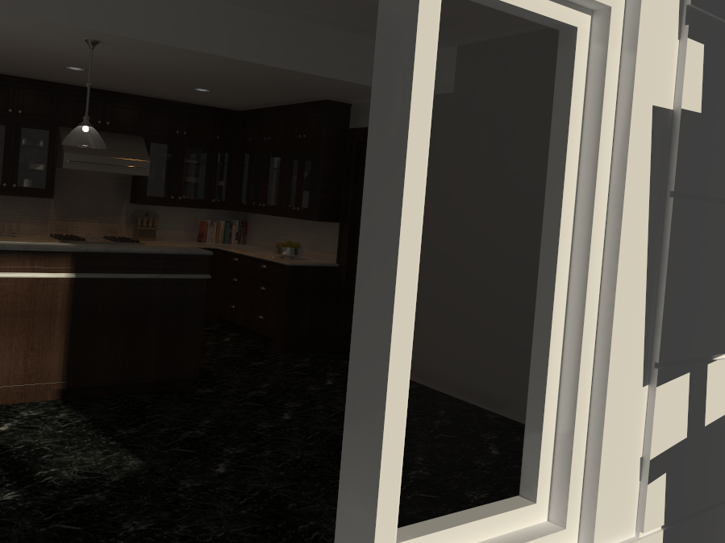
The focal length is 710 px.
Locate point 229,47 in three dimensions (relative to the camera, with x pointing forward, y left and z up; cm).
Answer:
(531, 102, 171)

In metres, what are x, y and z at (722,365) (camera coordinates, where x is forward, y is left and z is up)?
(2.54, -1.25, -0.32)

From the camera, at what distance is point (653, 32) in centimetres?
209

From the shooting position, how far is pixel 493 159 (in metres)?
5.76

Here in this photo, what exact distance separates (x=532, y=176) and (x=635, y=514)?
347 cm

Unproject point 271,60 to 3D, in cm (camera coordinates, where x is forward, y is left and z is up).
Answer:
(553, 72, 167)

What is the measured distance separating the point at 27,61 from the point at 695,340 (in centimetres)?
601

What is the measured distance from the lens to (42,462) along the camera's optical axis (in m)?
3.96

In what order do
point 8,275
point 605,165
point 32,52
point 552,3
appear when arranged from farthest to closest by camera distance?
point 32,52 > point 8,275 > point 605,165 > point 552,3

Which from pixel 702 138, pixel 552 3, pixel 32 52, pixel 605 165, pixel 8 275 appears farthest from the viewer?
pixel 32 52

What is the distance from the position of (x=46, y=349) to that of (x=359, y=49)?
3.44 meters

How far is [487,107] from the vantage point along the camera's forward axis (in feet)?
19.0

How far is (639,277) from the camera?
7.18 ft

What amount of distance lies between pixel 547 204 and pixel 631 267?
1.03 ft

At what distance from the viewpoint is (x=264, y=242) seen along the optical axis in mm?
8806

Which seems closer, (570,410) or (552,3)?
(552,3)

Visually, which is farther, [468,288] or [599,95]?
[468,288]

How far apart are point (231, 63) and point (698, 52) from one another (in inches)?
160

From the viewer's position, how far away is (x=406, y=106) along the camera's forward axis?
1631 mm

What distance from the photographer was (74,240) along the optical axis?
295 inches

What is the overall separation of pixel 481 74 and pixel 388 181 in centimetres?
451

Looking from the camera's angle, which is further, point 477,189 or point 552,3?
point 477,189

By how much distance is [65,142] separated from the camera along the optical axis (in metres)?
5.00
